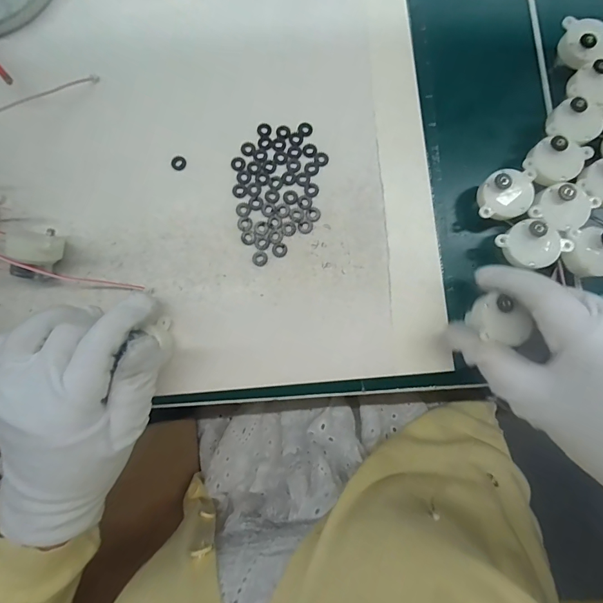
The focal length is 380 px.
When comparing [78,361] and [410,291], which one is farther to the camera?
[410,291]

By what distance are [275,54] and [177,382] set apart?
0.821 ft

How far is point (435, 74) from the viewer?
10.56 inches

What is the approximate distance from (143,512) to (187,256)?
0.823 ft

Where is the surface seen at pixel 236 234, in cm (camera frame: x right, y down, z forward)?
(-4.7, -4.9, 26.6)

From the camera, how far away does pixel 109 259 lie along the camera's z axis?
26.4 centimetres

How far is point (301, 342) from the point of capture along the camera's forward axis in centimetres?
26.8

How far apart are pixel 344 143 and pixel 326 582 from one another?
26.6cm

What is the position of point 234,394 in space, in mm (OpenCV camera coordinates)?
(-46, 61, 268)

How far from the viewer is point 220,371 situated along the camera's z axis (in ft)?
0.868

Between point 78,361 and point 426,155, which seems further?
point 426,155

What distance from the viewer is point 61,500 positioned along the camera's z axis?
0.234 m

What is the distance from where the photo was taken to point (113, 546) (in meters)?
0.351

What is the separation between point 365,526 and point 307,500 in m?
0.070

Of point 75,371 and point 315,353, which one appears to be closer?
point 75,371

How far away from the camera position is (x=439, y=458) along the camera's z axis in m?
0.346

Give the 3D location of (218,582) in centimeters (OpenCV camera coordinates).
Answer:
(-4.7, 15.5, 23.6)

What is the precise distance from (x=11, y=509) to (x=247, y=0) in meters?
0.378

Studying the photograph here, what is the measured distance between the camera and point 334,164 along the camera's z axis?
267mm

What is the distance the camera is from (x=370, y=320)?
0.267m

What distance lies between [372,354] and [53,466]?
0.651 feet
